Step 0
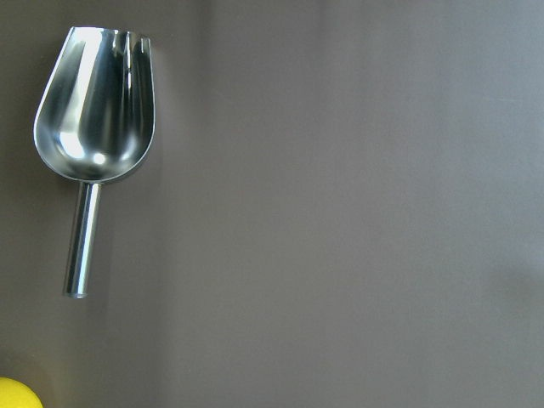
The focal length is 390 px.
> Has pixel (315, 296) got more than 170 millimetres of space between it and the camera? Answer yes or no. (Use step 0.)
Yes.
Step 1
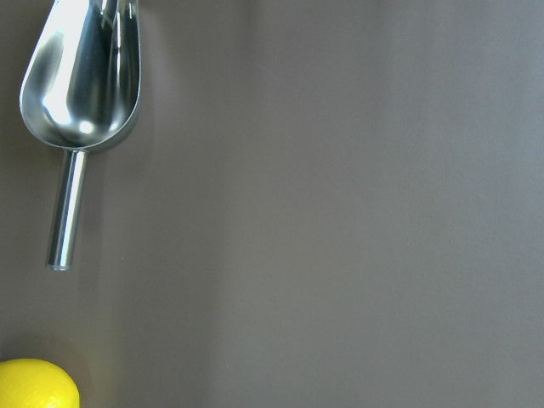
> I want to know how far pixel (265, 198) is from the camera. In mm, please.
347
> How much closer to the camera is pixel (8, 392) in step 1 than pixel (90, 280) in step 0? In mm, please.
59
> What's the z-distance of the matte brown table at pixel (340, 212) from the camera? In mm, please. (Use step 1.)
344
